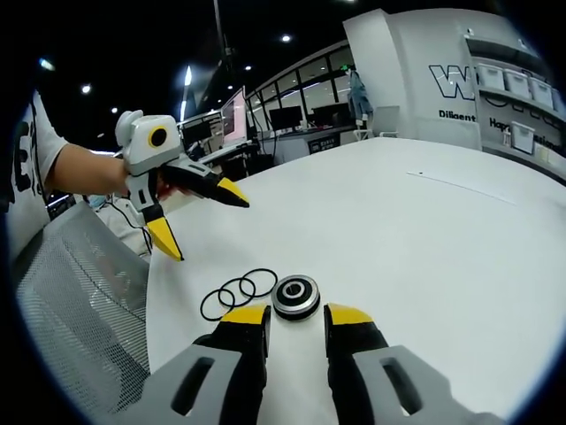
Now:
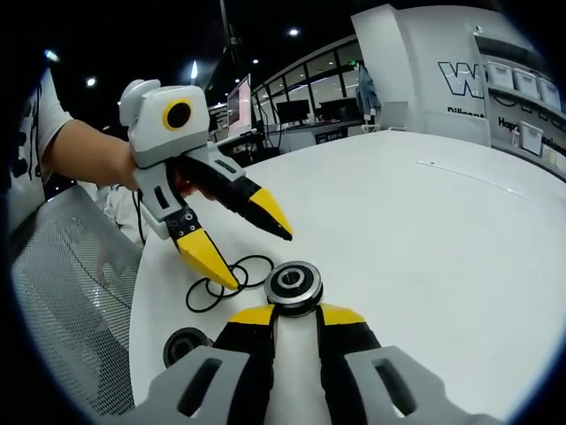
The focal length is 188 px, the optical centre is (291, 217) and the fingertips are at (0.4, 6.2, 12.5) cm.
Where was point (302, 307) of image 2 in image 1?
[303, 313]
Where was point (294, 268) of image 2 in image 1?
[296, 281]
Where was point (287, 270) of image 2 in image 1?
[290, 283]
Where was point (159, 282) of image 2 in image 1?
[171, 292]
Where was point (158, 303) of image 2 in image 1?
[173, 312]
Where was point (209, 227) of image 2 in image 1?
[211, 240]
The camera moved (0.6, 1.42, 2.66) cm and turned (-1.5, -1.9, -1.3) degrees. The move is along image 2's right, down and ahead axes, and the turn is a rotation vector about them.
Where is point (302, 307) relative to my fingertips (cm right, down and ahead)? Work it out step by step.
Same point in image 1: (303, 313)
Lens distortion: small
Without the rotation = (303, 313) rotated by (1.5, 1.9, 1.3) degrees = (307, 307)
Parallax in x = 307 − 302 = 5 px, too small to triangulate
Depth ≈ 11.7 cm
Right of the camera ≈ 0.7 cm
Down from the camera ≈ 6.1 cm
Offset = (right, down, depth) − fingertips = (0.7, 6.1, 11.7) − (0.4, 6.2, 12.5) = (0.3, -0.1, -0.8) cm
Is that point where the fingertips would close? yes
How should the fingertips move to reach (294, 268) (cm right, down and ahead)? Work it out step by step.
Same point in image 1: (296, 281)
Lens distortion: small
Without the rotation = (296, 281) rotated by (1.5, 1.9, 1.3) degrees = (301, 276)
Parallax in y = 276 − 268 = 8 px, too small to triangulate
Depth ≈ 13.6 cm
Right of the camera = (x − centre x) × depth ÷ focal length = (294 − 291) × 13.6 ÷ 188 = 0.2 cm
Down from the camera = (y − centre y) × depth ÷ focal length = (268 − 217) × 13.6 ÷ 188 = 3.7 cm
Offset = (right, down, depth) − fingertips = (0.2, 3.7, 13.6) − (0.4, 6.2, 12.5) = (-0.2, -2.5, 1.1) cm
Is that point where the fingertips would close? no
